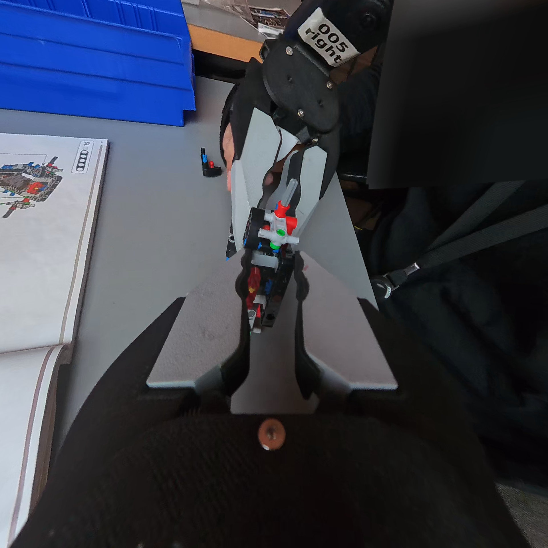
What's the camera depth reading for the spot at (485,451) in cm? The camera is 26.1 cm from the spot at (485,451).
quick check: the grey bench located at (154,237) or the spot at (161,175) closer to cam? I'd say the grey bench located at (154,237).
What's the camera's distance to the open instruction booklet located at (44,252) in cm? Maybe 19.3 cm.
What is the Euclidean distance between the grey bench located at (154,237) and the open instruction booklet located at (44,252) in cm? roughly 8.4 cm
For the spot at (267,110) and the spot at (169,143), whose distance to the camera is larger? The spot at (169,143) is deeper.
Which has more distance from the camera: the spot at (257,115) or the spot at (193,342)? The spot at (257,115) is more distant.
